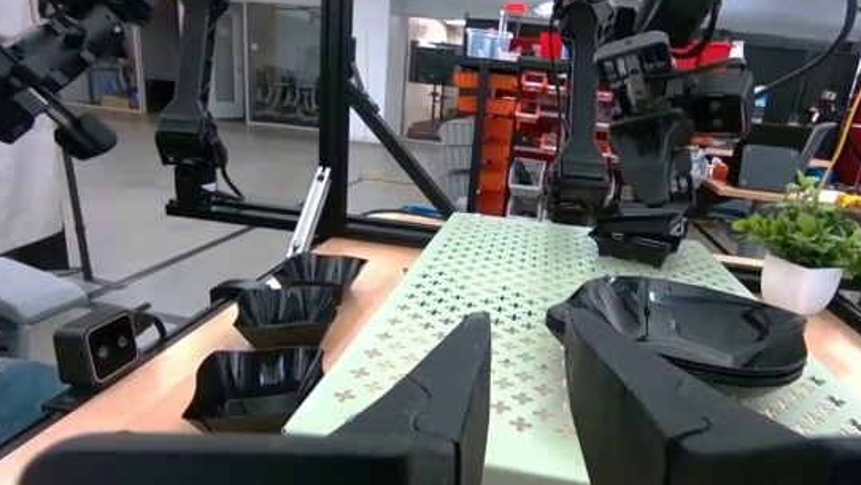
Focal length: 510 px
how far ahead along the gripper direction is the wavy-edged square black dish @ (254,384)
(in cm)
23.4cm
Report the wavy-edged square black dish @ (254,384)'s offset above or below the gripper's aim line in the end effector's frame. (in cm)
18.5cm down
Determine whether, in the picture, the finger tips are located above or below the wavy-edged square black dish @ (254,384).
above
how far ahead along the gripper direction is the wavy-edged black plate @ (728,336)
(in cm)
8.1cm
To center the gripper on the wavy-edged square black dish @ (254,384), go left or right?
left
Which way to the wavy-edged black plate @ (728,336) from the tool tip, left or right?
right
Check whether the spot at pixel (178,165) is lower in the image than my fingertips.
no
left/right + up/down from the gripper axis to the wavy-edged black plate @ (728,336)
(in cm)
9.0cm right, 5.1cm down
